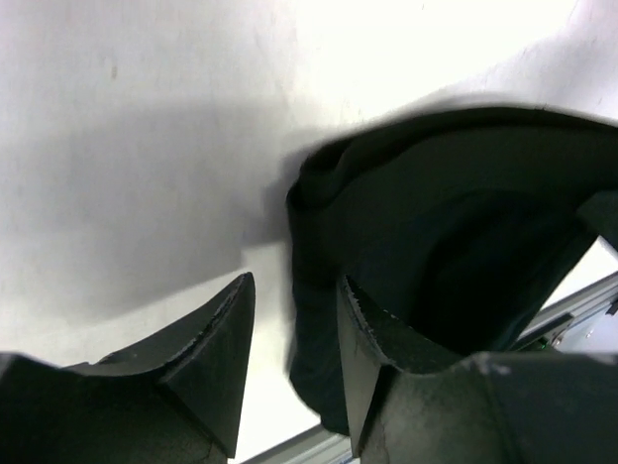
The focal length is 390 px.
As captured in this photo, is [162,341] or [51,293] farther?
[51,293]

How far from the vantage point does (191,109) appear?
11.5cm

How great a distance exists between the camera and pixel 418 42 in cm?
14.5

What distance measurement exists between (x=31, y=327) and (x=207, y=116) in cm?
8.9

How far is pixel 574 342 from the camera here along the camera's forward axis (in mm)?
686

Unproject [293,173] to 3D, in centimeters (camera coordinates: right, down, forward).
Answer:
(-0.6, -2.2, 14.7)

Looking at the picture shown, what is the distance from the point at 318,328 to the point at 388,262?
48 millimetres

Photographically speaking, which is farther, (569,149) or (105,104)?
(569,149)

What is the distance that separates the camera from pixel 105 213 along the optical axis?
4.63 inches

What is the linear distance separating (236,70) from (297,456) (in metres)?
0.292

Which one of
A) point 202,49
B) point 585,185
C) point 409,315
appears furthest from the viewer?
point 409,315

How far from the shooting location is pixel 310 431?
0.950 ft

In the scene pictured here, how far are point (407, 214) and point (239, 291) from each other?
8.3 cm

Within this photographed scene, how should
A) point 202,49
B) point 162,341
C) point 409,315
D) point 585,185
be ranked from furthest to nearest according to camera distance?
point 409,315, point 585,185, point 202,49, point 162,341

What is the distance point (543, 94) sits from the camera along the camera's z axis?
8.18 inches

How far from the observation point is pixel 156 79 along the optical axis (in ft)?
0.347

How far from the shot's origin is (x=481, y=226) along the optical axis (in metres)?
0.195

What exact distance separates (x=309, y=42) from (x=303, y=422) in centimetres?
24.3

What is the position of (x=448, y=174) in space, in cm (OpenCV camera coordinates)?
(5.8, -2.4, 16.2)

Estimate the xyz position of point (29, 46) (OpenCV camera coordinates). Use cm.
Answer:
(-6.3, -4.2, 8.8)

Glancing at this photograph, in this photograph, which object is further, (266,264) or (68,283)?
(266,264)

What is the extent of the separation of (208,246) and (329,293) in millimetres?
57

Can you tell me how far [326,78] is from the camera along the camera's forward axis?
0.133 metres
